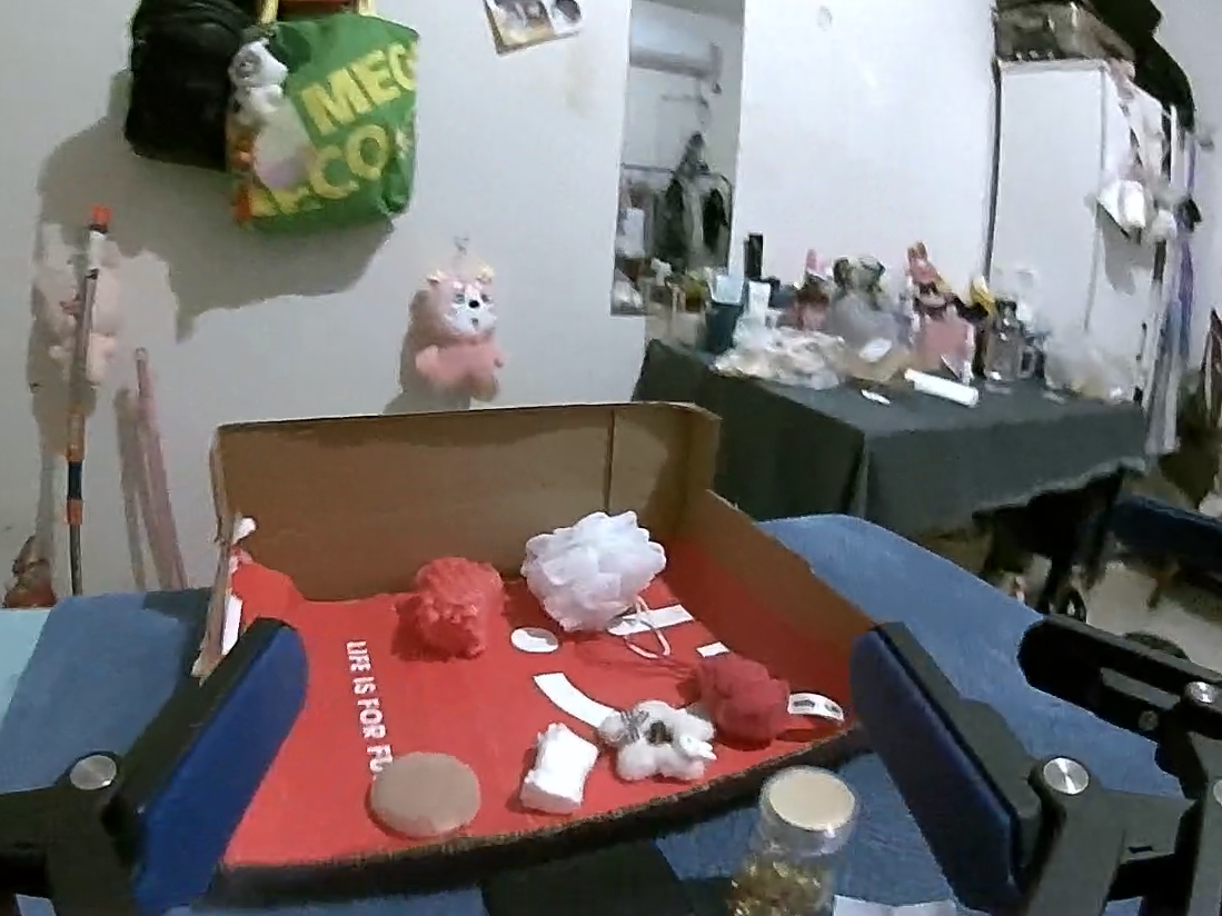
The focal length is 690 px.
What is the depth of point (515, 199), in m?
1.300
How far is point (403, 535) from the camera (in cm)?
47.2
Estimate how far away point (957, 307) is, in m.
1.651
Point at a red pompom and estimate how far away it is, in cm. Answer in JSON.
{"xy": [459, 595], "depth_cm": 40.7}
